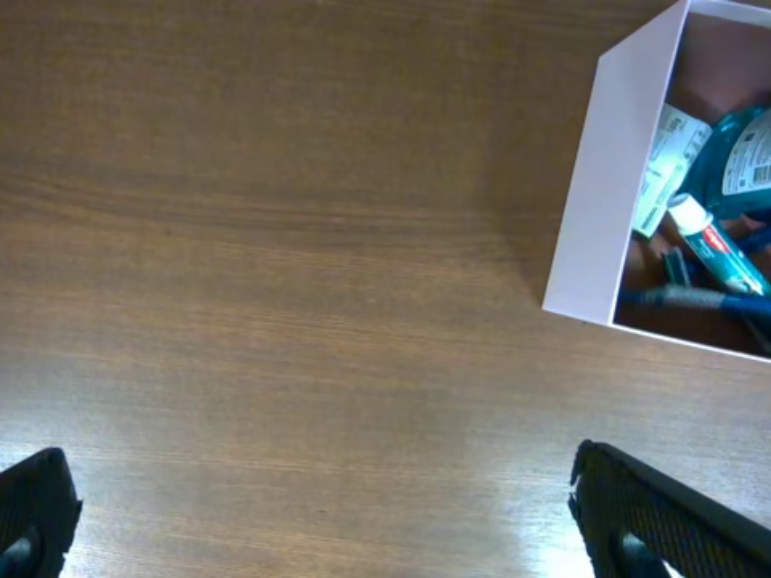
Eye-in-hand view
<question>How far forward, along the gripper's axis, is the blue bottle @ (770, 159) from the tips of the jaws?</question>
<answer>24.1 cm</answer>
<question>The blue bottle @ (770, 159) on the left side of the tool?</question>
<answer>no</answer>
